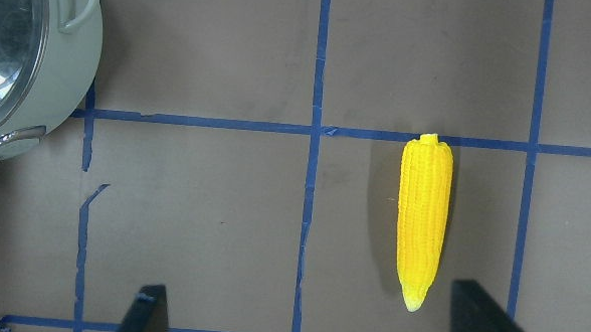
(1) Quick check: fingertips to the corn, along the approach axis, how far? A rough figure will do.
Solution: 30 centimetres
(2) Should you shift left or right to be lined up with the corn?
Solution: right
(3) which direction should the robot hand go, and how much, to face the pot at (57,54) straight on
A rough figure will do.
Solution: left: 18 centimetres / up: 9 centimetres
